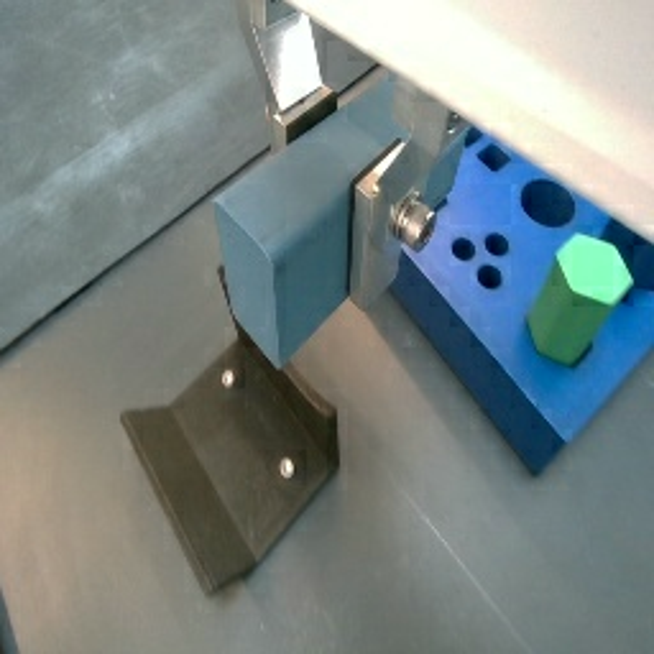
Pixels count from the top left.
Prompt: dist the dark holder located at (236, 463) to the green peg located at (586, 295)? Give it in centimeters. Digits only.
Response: 24.2

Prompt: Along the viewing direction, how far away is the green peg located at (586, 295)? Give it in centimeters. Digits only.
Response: 22.5

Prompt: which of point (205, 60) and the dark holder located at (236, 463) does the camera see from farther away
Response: point (205, 60)

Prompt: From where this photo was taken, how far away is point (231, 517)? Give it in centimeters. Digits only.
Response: 27.8

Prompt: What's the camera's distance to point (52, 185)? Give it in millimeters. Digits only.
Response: 368

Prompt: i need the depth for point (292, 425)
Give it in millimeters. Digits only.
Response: 304

